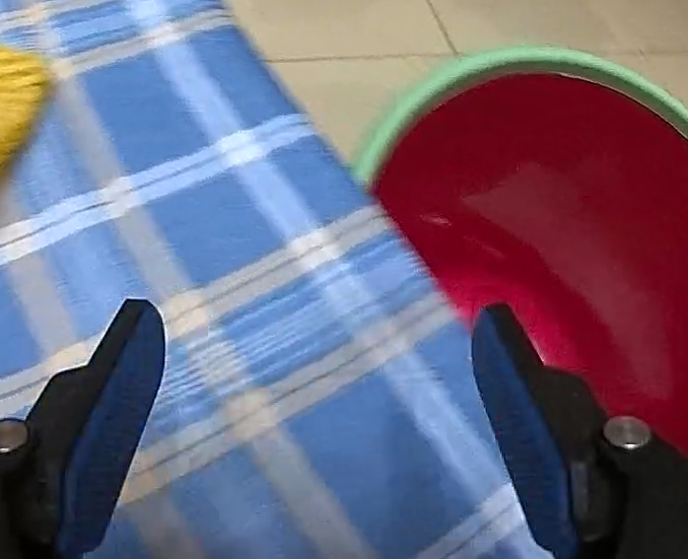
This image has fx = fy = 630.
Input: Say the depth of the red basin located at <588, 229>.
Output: 0.404 m.
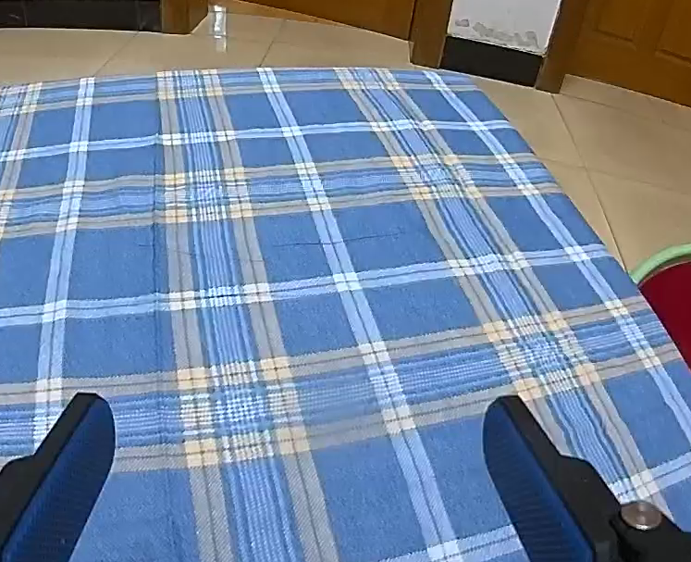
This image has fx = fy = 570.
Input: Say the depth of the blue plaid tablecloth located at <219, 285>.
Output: 0.286 m.
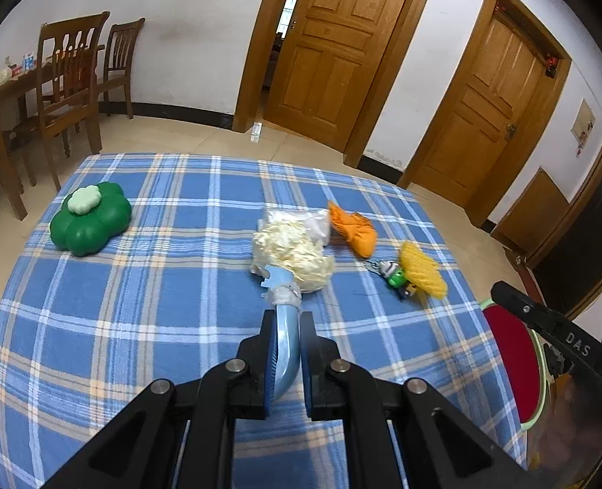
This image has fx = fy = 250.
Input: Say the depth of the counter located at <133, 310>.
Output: 0.153 m.
